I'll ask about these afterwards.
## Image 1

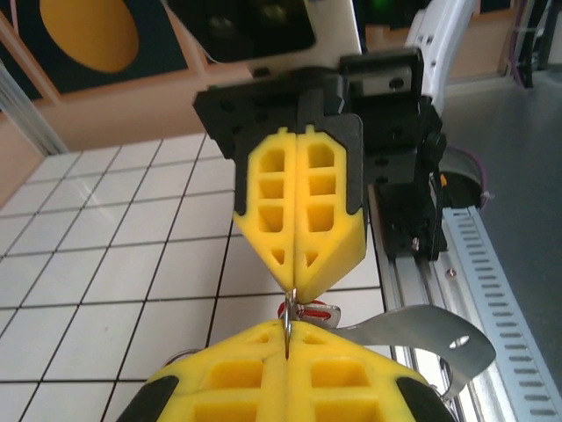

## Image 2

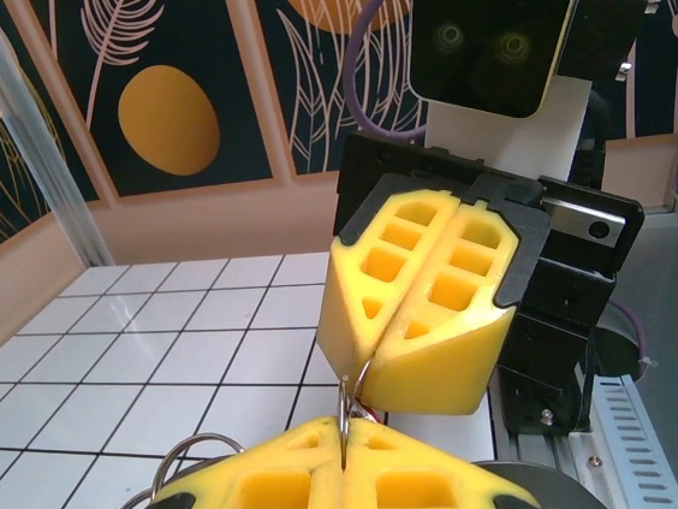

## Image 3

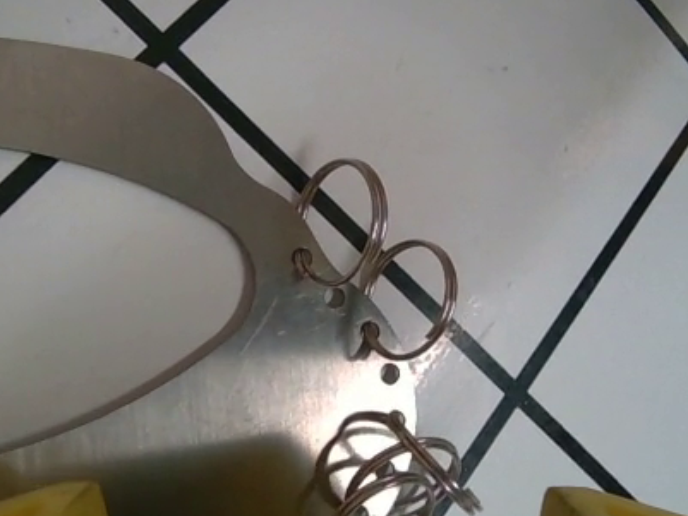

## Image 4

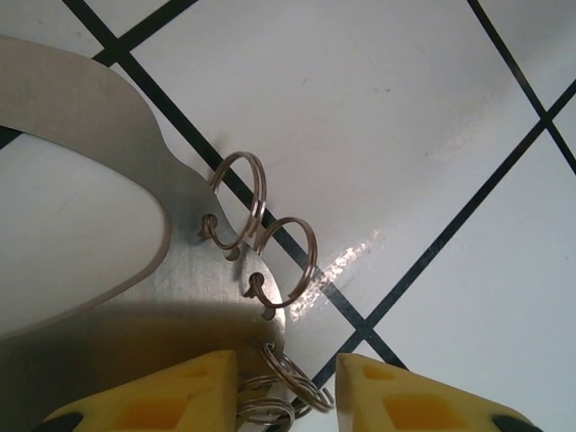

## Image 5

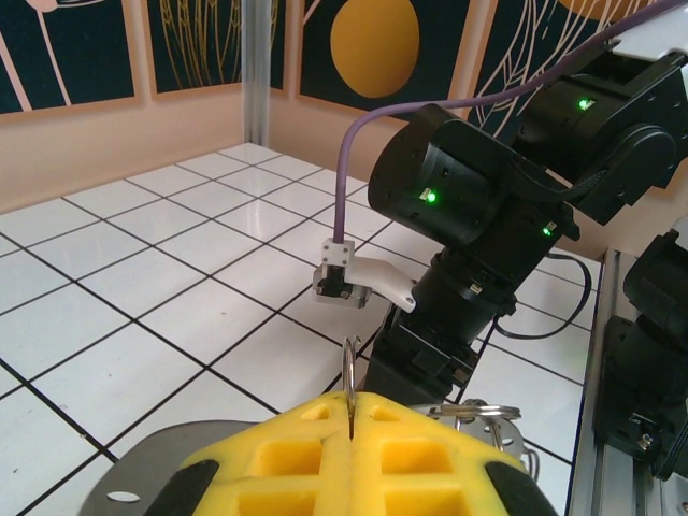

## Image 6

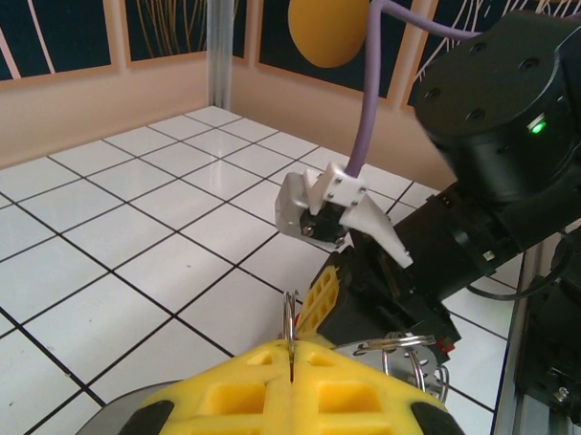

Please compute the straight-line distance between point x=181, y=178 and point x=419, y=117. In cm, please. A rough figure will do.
49 cm
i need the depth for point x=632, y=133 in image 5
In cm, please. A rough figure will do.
22 cm
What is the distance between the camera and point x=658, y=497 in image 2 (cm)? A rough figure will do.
35 cm
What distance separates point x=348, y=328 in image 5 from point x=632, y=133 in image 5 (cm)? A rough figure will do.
30 cm
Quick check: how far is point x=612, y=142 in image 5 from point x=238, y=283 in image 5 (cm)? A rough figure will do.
38 cm
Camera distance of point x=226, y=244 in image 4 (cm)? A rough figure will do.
10 cm
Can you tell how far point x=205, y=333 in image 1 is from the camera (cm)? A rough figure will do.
40 cm
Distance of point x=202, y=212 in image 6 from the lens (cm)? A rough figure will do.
53 cm
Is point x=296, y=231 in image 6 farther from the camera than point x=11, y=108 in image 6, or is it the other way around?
point x=11, y=108 in image 6
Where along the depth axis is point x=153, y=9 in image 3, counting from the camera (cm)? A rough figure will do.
12 cm
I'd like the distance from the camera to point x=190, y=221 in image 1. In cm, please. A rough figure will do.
54 cm
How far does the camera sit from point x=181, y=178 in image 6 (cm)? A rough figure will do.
60 cm
